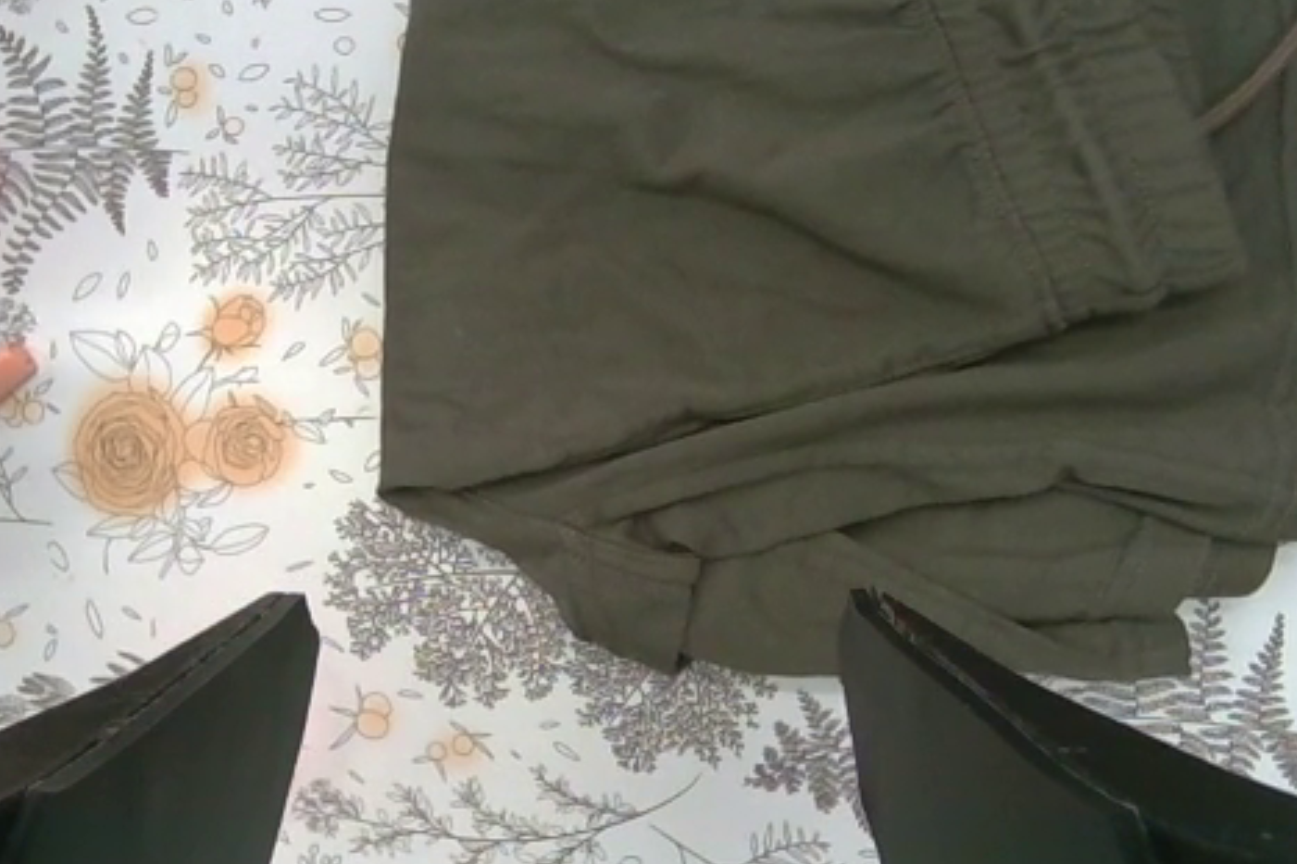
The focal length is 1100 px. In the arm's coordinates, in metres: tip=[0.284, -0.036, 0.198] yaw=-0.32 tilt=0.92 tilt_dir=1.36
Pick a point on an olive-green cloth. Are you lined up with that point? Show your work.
Olive-green cloth: pixel (826, 256)
Where the gripper would land, going straight down: (665, 565)
Gap right in the image ≈ 0.046 m
Gap up in the image ≈ 0.087 m
Image right, in the arm's axes = (cos(yaw), sin(yaw)) = (cos(-0.32), sin(-0.32)) = (0.949, -0.315)
Image up, in the arm's axes = (-sin(yaw), cos(yaw)) = (0.315, 0.949)
Move = gap right × image right + gap up × image up = 0.046 × (0.949, -0.315) + 0.087 × (0.315, 0.949) = (0.071, 0.068) m
New position = tip + move = (0.284, -0.036) + (0.071, 0.068) = (0.355, 0.032) m
Length of the move = √(0.071² + 0.068²) = 0.098 m
Lined up (within 0.02 m)? 0.098 ≥ 0.02, so no
